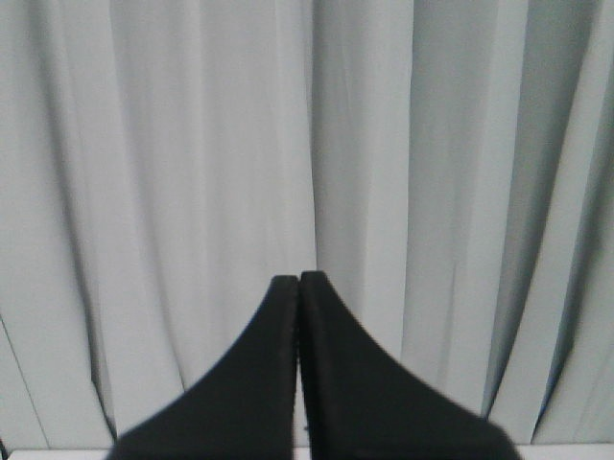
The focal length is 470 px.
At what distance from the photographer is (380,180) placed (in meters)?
0.51

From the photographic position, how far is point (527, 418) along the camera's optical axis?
0.62 metres

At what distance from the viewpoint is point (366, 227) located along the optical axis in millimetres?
524

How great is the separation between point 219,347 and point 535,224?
0.42 m

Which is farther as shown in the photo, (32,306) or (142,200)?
(32,306)

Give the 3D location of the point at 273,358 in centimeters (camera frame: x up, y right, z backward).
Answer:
(-2.6, -0.6, -8.2)

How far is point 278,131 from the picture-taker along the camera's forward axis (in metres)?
0.51

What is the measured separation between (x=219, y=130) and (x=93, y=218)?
0.18 m

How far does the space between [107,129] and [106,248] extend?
14.1 centimetres

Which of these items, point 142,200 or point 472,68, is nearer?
point 472,68

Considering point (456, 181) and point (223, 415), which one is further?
point (456, 181)

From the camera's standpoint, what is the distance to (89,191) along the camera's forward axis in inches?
21.06

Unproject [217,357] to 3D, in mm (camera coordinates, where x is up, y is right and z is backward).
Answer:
(-194, -117, -613)

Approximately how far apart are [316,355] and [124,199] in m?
0.50

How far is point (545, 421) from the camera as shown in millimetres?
637

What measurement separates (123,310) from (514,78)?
52.5 centimetres

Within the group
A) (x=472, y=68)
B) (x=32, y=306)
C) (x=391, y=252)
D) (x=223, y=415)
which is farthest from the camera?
(x=32, y=306)

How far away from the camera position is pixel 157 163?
53.4 centimetres

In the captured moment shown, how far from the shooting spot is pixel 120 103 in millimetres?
509

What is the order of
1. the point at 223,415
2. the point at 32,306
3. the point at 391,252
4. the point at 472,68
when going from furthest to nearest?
the point at 32,306 → the point at 391,252 → the point at 472,68 → the point at 223,415

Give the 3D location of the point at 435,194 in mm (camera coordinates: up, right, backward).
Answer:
(17, 146, -538)

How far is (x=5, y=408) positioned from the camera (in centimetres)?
66.5

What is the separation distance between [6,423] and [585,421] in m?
0.80
